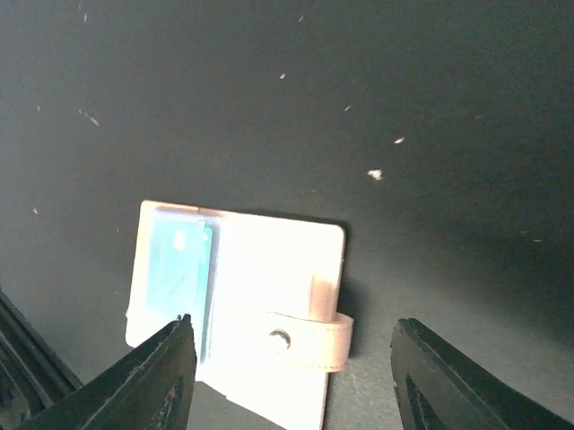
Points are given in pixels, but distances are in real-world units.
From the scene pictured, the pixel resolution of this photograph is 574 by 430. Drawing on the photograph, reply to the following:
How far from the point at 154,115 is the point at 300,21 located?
0.425 feet

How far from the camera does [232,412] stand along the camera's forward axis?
0.199m

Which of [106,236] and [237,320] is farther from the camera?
[106,236]

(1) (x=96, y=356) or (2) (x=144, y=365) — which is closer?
(2) (x=144, y=365)

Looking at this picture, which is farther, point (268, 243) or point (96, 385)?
point (268, 243)

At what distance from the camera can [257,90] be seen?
0.205m

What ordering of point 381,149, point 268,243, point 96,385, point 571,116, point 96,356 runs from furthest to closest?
point 96,356
point 268,243
point 381,149
point 571,116
point 96,385

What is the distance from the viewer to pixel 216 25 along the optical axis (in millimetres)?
228

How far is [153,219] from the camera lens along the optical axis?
241 millimetres

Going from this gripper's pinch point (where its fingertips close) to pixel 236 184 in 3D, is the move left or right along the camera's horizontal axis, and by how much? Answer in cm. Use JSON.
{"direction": "left", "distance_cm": 3.1}

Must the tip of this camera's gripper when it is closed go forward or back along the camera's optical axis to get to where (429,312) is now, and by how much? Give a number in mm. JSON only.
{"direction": "forward", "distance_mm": 49}

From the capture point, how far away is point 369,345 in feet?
0.517

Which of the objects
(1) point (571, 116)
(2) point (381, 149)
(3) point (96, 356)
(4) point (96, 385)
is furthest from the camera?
(3) point (96, 356)

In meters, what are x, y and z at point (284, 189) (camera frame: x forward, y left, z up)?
(0.189, -0.001, 0.014)

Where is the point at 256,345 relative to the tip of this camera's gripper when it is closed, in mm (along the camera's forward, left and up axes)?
(91, 17, -36)

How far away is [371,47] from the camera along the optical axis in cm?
16.6

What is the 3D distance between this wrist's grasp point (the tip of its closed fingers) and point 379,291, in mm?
73

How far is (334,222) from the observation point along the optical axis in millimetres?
171

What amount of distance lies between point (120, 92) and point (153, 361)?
0.904 ft

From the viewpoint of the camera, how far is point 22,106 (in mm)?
405

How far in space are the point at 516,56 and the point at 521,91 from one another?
0.046 feet

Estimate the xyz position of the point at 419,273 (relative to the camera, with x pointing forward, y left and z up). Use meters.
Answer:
(0.148, -0.057, -0.024)

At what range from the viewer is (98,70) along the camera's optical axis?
1.024ft

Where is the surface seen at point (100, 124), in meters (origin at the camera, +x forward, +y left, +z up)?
(0.304, 0.160, 0.080)

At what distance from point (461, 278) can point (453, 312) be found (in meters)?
0.014

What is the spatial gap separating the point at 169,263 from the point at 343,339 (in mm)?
125

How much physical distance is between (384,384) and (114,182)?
24.6 centimetres
